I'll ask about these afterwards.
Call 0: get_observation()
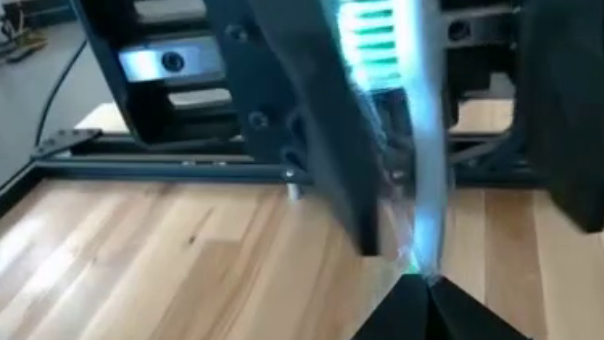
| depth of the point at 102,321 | 438 millimeters |
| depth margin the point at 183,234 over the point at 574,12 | 407 millimeters |
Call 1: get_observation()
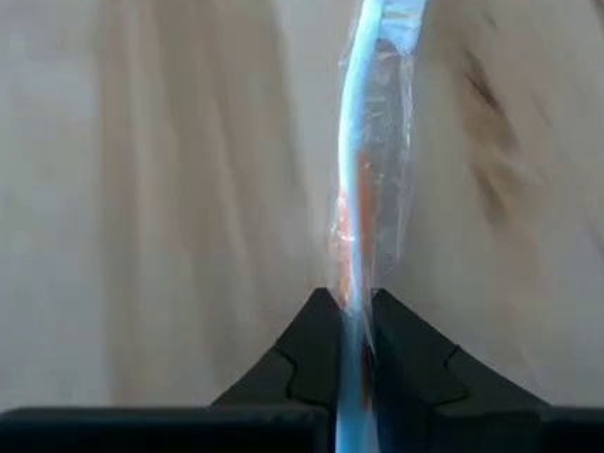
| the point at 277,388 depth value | 63 millimeters |
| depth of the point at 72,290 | 83 millimeters |
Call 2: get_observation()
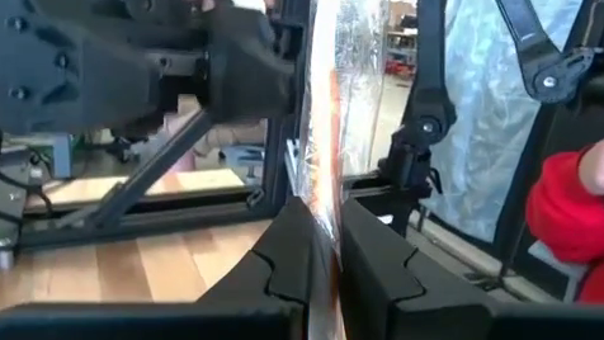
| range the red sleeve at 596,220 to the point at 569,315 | 581 millimeters |
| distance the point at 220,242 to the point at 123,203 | 119 millimeters |
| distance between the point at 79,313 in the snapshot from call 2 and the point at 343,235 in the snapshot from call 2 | 59 millimeters |
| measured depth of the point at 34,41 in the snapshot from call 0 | 4003 millimeters |
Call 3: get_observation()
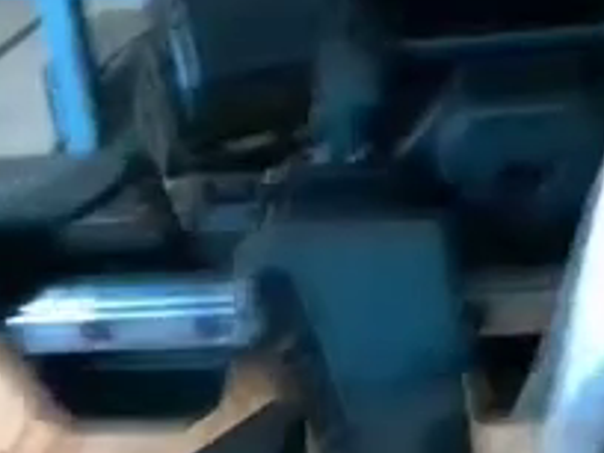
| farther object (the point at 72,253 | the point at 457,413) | the point at 72,253 |
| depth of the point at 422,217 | 123 millimeters |
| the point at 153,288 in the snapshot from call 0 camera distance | 459 millimeters |
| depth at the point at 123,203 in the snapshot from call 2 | 451 millimeters |
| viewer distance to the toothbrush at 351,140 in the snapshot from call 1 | 93 millimeters |
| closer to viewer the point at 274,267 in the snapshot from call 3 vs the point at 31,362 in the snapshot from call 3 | the point at 274,267 in the snapshot from call 3 |
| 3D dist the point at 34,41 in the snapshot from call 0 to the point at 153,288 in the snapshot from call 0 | 4060 millimeters |
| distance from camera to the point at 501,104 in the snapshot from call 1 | 90 millimeters |
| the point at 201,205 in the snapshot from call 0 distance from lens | 553 millimeters |
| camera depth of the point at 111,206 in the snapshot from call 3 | 149 millimeters |
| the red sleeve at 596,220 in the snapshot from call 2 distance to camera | 512 millimeters |
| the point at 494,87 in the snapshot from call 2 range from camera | 2102 millimeters |
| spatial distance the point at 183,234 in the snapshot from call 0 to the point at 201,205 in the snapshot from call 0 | 45 millimeters |
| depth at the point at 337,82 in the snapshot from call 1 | 94 millimeters |
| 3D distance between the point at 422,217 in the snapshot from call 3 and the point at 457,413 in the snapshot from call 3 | 25 millimeters |
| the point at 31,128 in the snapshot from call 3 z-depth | 3080 millimeters |
